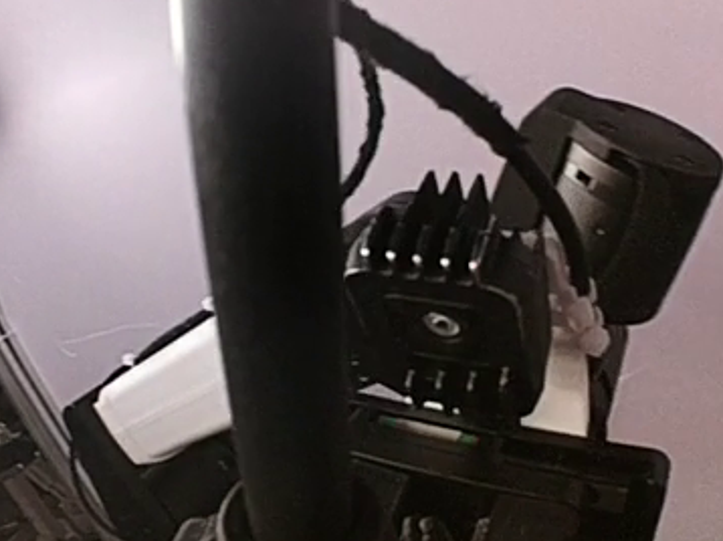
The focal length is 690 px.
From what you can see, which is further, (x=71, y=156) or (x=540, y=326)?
(x=71, y=156)

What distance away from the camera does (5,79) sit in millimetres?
602

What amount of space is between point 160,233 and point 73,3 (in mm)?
239

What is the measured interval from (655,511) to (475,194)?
9.8 cm

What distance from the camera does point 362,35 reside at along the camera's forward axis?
0.118m

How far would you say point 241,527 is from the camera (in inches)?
3.06

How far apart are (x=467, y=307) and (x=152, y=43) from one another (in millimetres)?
548

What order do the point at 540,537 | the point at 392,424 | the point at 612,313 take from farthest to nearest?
the point at 612,313 → the point at 392,424 → the point at 540,537

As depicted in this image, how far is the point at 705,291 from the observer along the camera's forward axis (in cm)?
58.2

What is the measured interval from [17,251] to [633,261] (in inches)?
24.47

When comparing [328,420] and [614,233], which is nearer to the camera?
[328,420]

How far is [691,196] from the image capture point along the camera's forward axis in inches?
7.34

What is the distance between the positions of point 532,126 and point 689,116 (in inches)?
16.65

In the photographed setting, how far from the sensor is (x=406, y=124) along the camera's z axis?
0.574 metres

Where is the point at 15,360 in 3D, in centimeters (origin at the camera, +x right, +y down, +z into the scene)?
(-36.2, 10.3, 65.7)

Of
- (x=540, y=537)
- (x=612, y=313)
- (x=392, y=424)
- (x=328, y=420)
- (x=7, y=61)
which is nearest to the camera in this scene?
(x=328, y=420)

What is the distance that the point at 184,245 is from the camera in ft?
2.039

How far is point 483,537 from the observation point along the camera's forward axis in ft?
0.494

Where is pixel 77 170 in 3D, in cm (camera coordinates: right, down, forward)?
(-27.3, -9.3, 61.6)

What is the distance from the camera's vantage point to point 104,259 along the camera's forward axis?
2.080 ft

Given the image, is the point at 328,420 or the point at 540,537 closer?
the point at 328,420

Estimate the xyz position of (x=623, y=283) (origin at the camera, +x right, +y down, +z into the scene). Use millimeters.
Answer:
(82, 6, 205)

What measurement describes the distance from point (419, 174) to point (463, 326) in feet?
1.540
